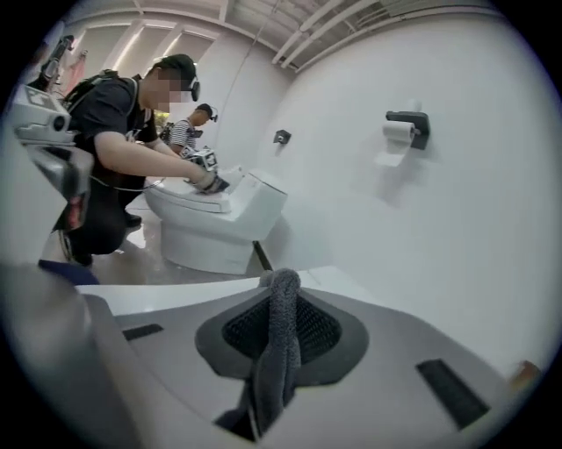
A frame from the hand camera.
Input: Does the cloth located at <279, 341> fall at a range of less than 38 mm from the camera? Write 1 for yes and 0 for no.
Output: 0
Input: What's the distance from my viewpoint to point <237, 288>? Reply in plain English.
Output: 191 mm or so.
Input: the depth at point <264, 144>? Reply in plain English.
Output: Point <264, 144> sits about 1768 mm away.
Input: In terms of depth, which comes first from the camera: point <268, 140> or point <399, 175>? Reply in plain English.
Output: It looks like point <399, 175> is nearer.
